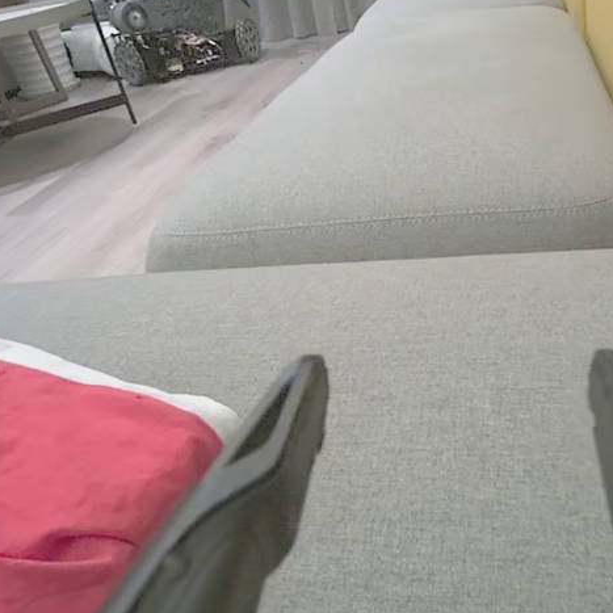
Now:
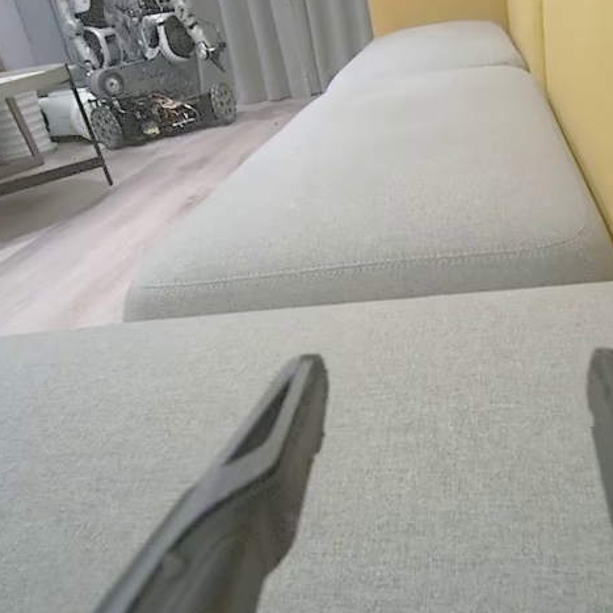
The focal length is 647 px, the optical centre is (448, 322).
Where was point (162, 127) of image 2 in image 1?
[185, 64]
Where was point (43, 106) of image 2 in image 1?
[66, 40]
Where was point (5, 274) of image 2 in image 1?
[30, 213]
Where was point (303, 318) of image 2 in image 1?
[331, 276]
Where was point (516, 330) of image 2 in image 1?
[558, 299]
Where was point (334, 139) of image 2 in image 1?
[363, 82]
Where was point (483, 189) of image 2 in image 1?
[520, 141]
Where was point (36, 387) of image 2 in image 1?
[55, 342]
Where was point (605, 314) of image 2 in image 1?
out of view
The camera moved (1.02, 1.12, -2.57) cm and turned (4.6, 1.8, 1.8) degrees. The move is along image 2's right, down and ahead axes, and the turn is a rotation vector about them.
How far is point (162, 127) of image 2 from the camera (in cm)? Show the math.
Same point in image 1: (185, 64)
Lens distortion: small
With the camera's turn undone = (185, 64) rotated by (-4.6, -1.8, -1.8) degrees = (162, 128)
Disparity in y = 128 − 127 = 1 px, too small to triangulate
Depth by eye ≈ 321.2 cm
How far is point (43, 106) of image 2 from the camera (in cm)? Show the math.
Same point in image 1: (66, 40)
Lens distortion: small
With the camera's turn undone = (66, 40) rotated by (-4.6, -1.8, -1.8) degrees = (42, 107)
Disparity in x = 42 − 43 = -1 px, too small to triangulate
Depth by eye ≈ 332.7 cm
